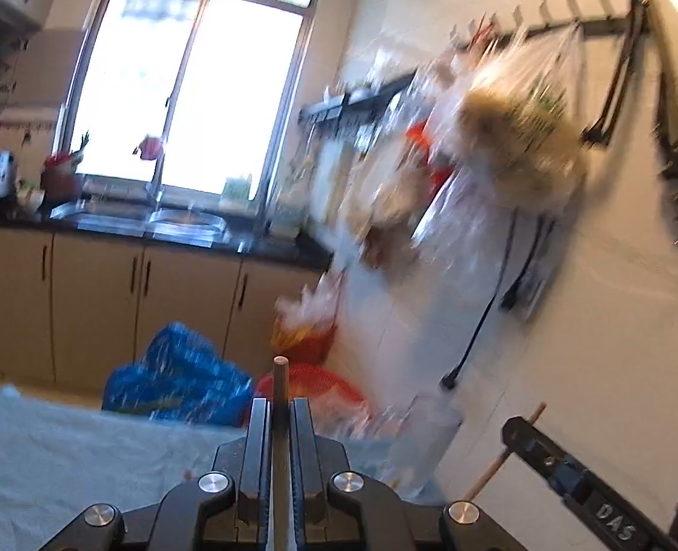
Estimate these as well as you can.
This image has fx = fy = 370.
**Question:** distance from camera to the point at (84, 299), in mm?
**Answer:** It's roughly 1151 mm from the lens.

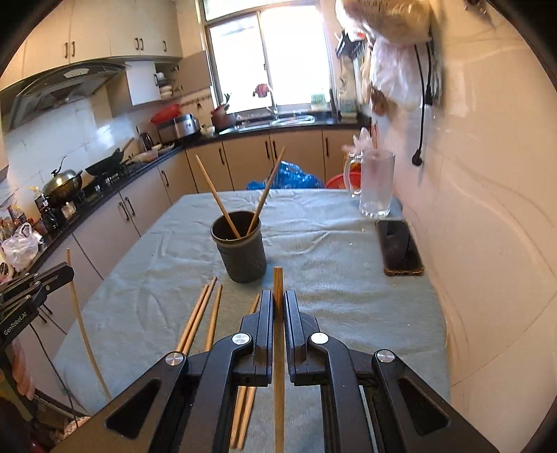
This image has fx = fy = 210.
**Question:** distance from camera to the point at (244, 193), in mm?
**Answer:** It's roughly 658 mm from the lens.

